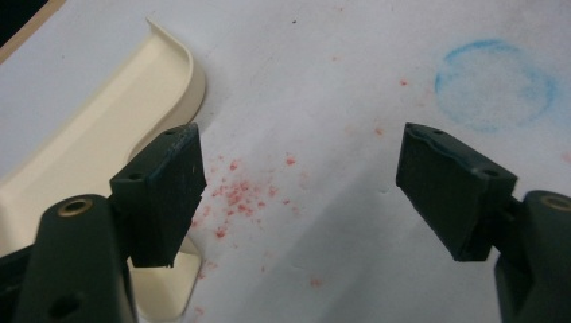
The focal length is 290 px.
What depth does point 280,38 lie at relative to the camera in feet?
0.610

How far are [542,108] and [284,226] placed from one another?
0.398 feet

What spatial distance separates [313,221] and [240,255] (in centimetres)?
3.9

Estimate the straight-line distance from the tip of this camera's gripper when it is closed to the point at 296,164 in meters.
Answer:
0.041

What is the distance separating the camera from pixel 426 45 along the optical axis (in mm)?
150

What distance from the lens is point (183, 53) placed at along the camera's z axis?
7.36 inches

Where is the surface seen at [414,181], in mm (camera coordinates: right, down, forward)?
(43, 6, 97)

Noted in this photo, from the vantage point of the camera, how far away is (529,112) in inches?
4.81

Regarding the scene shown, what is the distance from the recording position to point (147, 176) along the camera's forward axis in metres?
0.073

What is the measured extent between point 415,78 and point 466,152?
76mm

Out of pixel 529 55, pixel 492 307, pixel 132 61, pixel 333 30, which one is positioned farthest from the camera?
pixel 132 61

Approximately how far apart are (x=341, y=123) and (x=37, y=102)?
0.882ft

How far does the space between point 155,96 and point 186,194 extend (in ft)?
0.444

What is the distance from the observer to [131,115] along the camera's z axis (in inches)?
8.04

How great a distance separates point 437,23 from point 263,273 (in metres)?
0.155

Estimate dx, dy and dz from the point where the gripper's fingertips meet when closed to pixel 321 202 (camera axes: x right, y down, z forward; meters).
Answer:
(0.012, 0.024, 0.029)

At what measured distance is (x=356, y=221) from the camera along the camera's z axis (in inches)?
5.07

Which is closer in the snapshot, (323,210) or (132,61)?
(323,210)

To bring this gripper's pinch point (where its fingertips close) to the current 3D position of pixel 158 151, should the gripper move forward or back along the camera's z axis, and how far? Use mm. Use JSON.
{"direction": "back", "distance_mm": 21}

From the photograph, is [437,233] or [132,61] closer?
[437,233]

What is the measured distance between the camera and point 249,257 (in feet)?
0.453

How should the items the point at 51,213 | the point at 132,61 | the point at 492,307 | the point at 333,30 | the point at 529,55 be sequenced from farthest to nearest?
the point at 132,61 → the point at 333,30 → the point at 529,55 → the point at 492,307 → the point at 51,213

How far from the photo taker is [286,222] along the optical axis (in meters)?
0.139

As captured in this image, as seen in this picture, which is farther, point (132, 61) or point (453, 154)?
point (132, 61)

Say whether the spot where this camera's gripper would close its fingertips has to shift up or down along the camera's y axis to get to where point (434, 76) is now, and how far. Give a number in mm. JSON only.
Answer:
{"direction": "up", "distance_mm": 37}

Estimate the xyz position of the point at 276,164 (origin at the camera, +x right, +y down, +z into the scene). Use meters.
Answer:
(-0.005, 0.002, 0.152)

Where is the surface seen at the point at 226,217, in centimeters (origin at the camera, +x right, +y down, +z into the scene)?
(-3.0, 2.8, 15.0)
